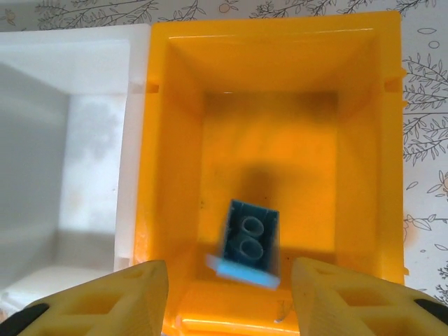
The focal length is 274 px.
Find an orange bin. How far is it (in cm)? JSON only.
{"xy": [172, 141], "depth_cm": 14.9}
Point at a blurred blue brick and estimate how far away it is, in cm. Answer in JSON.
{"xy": [248, 241], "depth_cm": 15.0}
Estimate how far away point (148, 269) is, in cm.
8.2
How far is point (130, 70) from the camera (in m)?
0.14
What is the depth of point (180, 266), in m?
0.17
